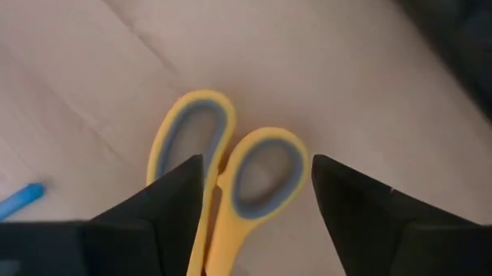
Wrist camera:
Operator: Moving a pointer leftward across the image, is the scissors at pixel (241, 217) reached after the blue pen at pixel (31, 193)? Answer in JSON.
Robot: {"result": "no"}
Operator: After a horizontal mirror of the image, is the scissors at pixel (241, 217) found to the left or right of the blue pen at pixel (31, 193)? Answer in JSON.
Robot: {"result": "left"}
